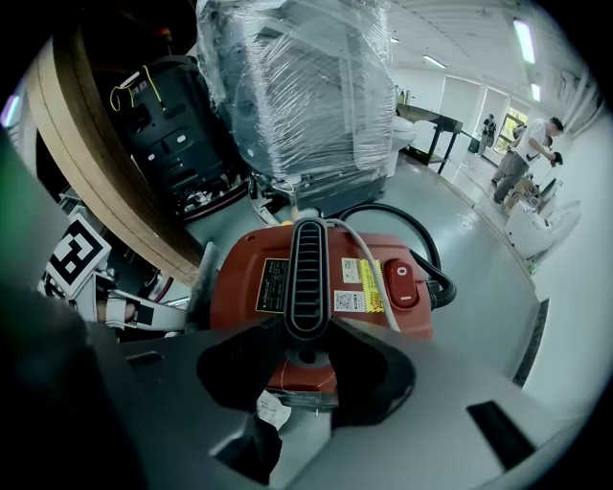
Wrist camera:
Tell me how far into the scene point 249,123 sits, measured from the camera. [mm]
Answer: 381 mm.
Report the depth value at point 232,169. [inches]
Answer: 35.0 in.
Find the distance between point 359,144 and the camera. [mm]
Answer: 491 mm.
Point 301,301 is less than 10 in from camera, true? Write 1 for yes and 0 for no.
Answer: 1
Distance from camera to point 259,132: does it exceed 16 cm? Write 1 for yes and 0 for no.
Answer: 1
